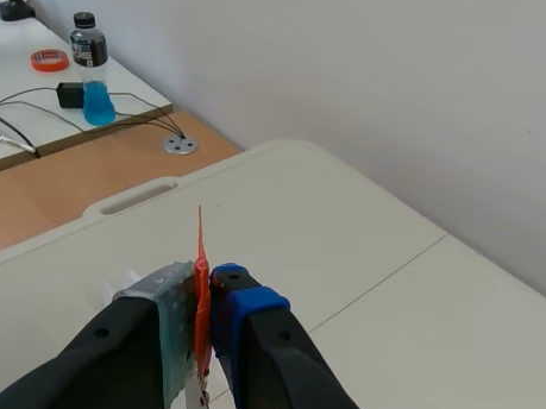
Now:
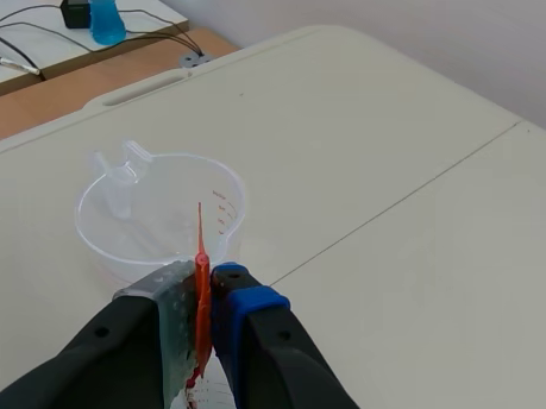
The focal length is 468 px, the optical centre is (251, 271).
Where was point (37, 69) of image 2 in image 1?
[33, 147]
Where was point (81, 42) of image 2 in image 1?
[74, 122]
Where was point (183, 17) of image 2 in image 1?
[167, 100]
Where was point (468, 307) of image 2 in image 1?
[395, 400]
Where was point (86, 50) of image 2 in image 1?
[78, 130]
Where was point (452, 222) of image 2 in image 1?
[387, 326]
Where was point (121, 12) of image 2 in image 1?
[111, 95]
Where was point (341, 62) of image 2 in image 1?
[304, 176]
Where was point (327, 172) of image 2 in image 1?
[288, 280]
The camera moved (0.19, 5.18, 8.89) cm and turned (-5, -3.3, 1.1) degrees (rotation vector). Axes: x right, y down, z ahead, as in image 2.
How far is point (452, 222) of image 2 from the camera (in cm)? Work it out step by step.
Match in image 1: (387, 326)
Lens distortion: small
Without the rotation = (387, 326) rotated by (5, 3.3, -1.1) degrees = (416, 283)
Shift in y = 283 - 222 = 61 px
Pixels from centre = 283 - 271 = 12 px
Depth = (focal length * move down - pixels from centre * move ahead) / shift = (468 * 5.18 - 12 * 8.89) / 61 = (2424.24 - 106.68) / 61 = 2317.56 / 61 = 38.0 cm
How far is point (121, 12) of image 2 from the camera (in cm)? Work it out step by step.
Match in image 1: (111, 95)
Lens distortion: small
Without the rotation = (111, 95) rotated by (5, 3.3, -1.1) degrees = (131, 53)
Shift in y = 53 - 12 = 41 px
Pixels from centre = 53 - 271 = -218 px
Depth = (focal length * move down - pixels from centre * move ahead) / shift = (468 * 5.18 - (-218) * 8.89) / 41 = (2424.24 - (-1938.02)) / 41 = 4362.26 / 41 = 106.4 cm
